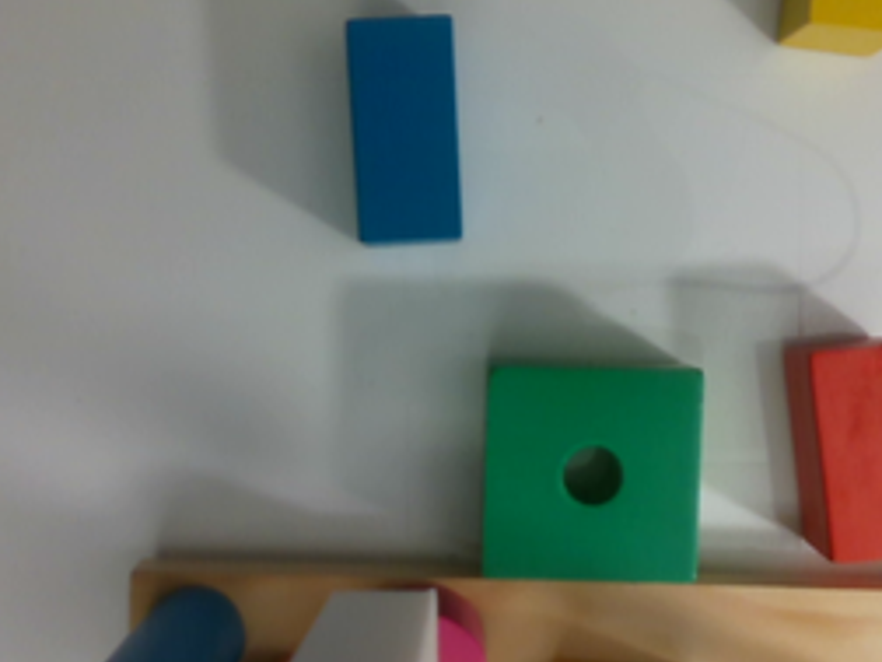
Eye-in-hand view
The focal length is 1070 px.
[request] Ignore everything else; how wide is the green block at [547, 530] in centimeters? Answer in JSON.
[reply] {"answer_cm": 5.8}
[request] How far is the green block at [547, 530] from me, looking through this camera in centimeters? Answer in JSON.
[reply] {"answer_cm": 29.7}
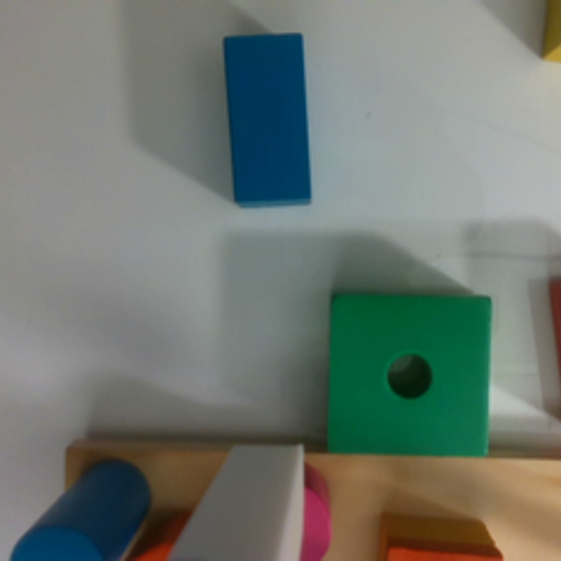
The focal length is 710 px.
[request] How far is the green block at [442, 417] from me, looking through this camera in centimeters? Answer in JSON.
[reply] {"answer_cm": 26.6}
